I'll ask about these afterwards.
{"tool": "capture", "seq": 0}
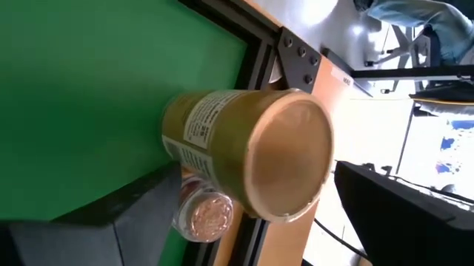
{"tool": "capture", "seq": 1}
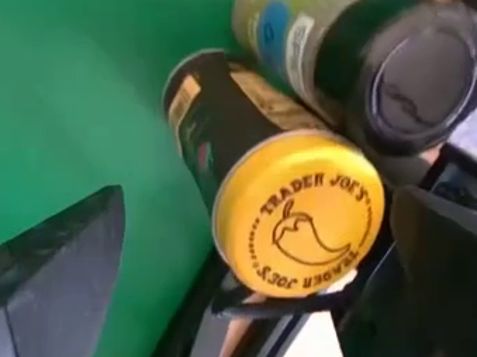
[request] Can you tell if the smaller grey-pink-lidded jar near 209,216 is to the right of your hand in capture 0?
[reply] No.
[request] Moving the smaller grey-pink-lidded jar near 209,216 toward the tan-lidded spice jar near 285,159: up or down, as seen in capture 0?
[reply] Up.
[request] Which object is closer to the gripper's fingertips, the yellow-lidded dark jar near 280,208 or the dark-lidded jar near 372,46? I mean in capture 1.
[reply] The yellow-lidded dark jar.
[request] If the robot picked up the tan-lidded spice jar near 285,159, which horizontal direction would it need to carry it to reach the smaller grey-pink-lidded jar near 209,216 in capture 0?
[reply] Left.
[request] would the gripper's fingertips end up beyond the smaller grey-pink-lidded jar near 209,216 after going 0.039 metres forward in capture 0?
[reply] Yes.
